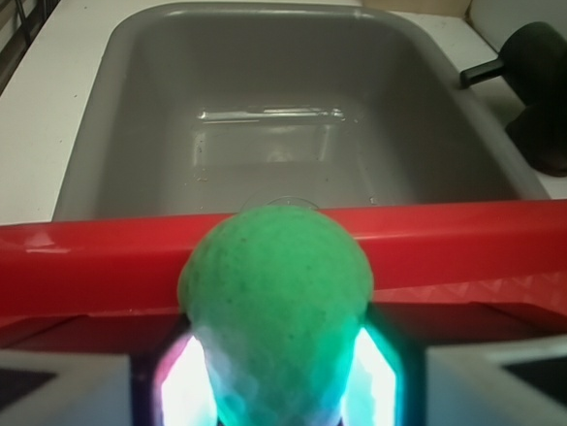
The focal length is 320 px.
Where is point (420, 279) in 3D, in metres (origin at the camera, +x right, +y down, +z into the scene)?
(0.039, 0.019, 0.091)

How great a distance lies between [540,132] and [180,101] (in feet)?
0.630

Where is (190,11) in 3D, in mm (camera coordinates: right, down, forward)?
(-54, -119, 182)

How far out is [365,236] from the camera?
0.269 feet

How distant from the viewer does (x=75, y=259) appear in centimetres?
7.1

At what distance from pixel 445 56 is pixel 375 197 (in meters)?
0.086

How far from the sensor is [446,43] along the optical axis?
19.7 cm

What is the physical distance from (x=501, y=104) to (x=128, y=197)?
0.185 meters

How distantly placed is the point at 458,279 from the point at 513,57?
4.54 inches

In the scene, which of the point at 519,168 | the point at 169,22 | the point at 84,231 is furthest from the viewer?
the point at 169,22

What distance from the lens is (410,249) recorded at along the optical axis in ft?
0.280

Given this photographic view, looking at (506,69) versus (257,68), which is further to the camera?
(257,68)

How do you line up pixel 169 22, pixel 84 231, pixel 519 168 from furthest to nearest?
pixel 169 22 > pixel 519 168 > pixel 84 231

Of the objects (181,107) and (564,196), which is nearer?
(564,196)

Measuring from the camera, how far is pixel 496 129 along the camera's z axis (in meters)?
0.143

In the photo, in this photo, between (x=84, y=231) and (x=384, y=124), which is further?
(x=384, y=124)

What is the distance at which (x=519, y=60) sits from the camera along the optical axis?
138mm

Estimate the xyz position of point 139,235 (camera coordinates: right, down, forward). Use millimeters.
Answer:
(-35, 5, 75)

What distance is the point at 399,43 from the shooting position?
0.191 meters

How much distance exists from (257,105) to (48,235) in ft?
0.546

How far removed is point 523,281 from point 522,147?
0.073m

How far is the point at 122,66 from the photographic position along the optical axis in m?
0.153

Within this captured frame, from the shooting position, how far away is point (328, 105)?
21.8 cm
